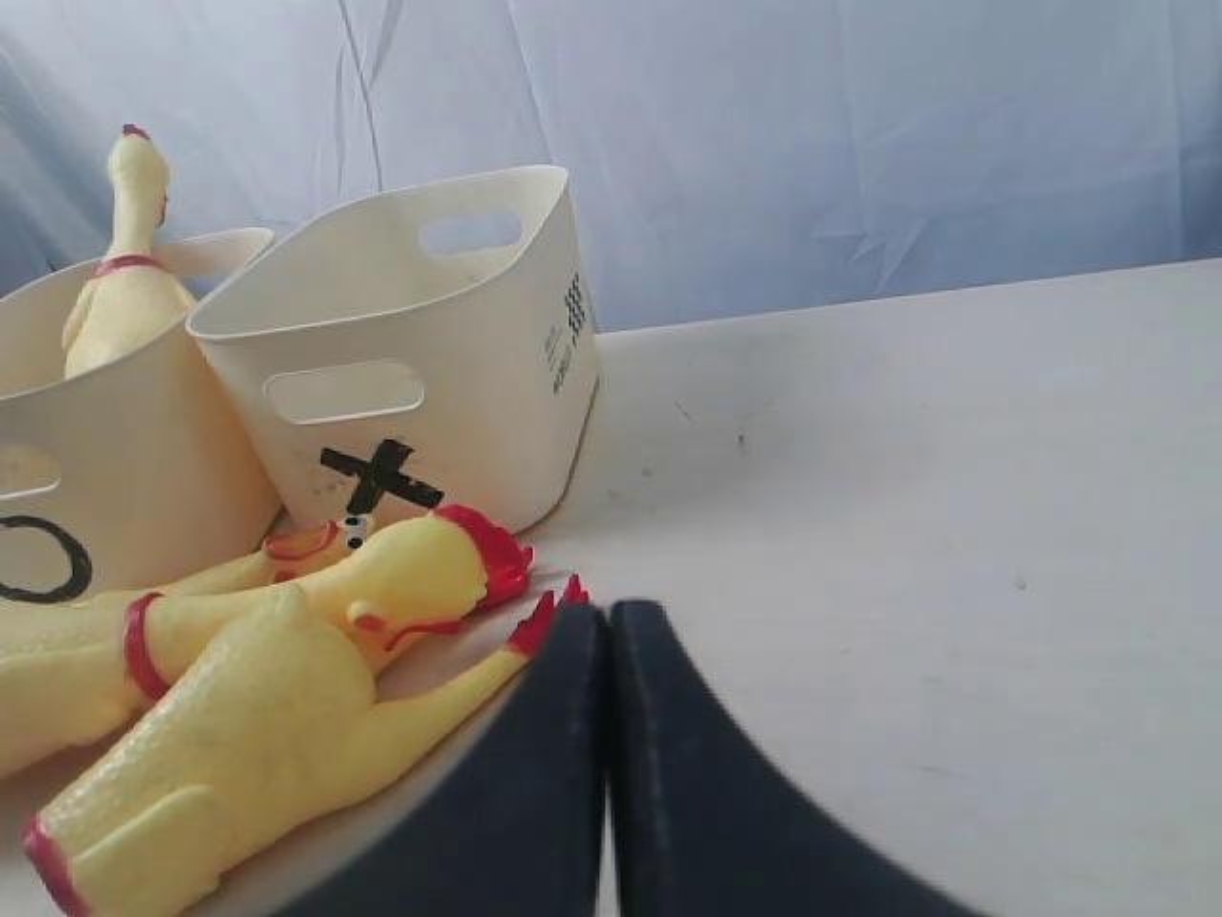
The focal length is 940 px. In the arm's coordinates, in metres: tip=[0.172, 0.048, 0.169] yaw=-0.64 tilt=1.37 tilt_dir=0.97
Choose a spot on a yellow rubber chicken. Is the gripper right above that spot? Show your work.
Yellow rubber chicken: at (273, 734)
Spot straight below the gripper: below the image
Gap right in the image ≈ -0.154 m
Gap up in the image ≈ 0.146 m
Image right, in the arm's axes = (cos(yaw), sin(yaw)) = (cos(-0.64), sin(-0.64)) = (0.802, -0.597)
Image up, in the arm's axes = (-sin(yaw), cos(yaw)) = (0.597, 0.802)
Move = gap right × image right + gap up × image up = -0.154 × (0.802, -0.597) + 0.146 × (0.597, 0.802) = (-0.036, 0.209) m
Goal = tip + move = (0.172, 0.048) + (-0.036, 0.209) = (0.136, 0.257) m
Length of the move = √((-0.036)² + 0.209²) = 0.212 m
Lined up (within 0.02 m)? 0.212 ≥ 0.02, so no
